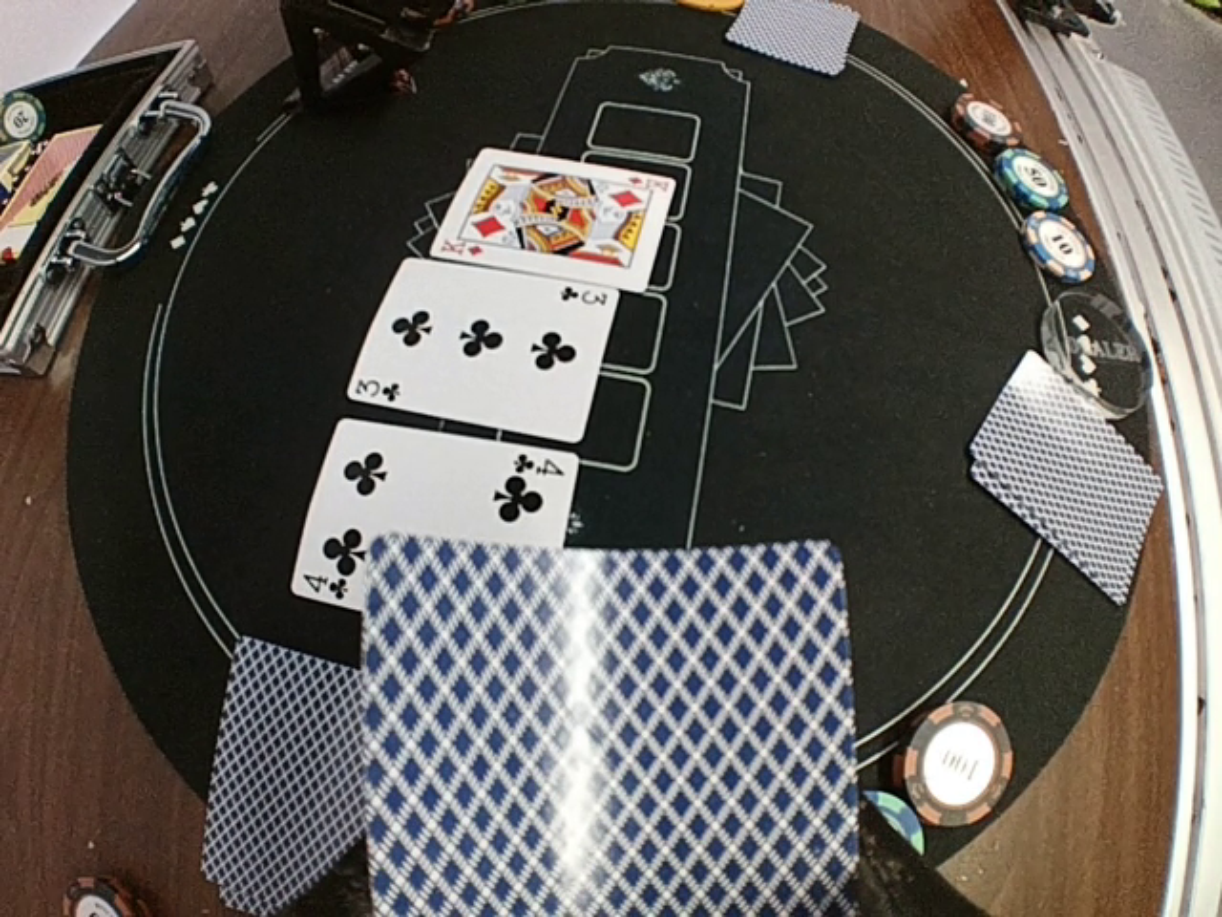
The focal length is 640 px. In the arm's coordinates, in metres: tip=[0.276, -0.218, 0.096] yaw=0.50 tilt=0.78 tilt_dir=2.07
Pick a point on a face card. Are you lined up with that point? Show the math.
Face card: at (527, 214)
Where the gripper would land if lowered vertically: (634, 811)
Offset right in the picture ≈ -0.042 m
Offset up in the picture ≈ 0.195 m
Picture right, in the arm's axes = (cos(yaw), sin(yaw)) = (cos(0.50), sin(0.50)) = (0.878, 0.479)
Picture up, in the arm's axes = (-sin(yaw), cos(yaw)) = (-0.479, 0.878)
Move = offset right · picture right + offset up · picture up = -0.042 · (0.878, 0.479) + 0.195 · (-0.479, 0.878) = (-0.130, 0.151) m
Goal = tip + move = (0.276, -0.218) + (-0.130, 0.151) = (0.146, -0.067) m
Distance to move = √((-0.130)² + 0.151²) = 0.199 m
Lined up (within 0.02 m)? 0.199 ≥ 0.02, so no
